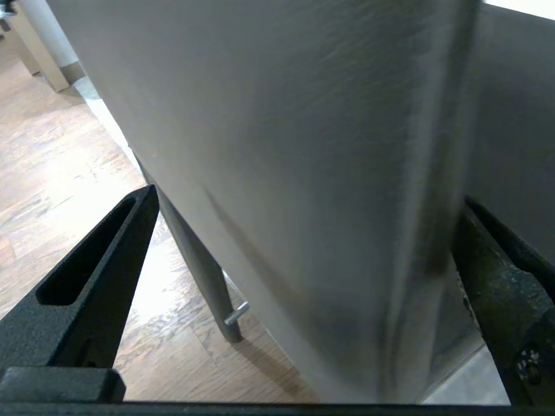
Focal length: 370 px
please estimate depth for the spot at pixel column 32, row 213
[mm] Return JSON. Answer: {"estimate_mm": 1188}
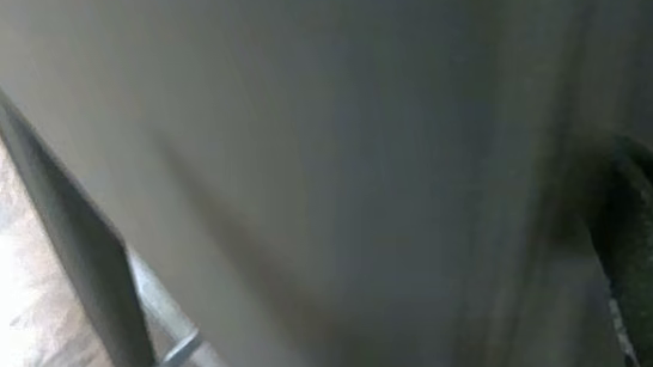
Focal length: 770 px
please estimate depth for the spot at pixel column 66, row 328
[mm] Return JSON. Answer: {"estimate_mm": 869}
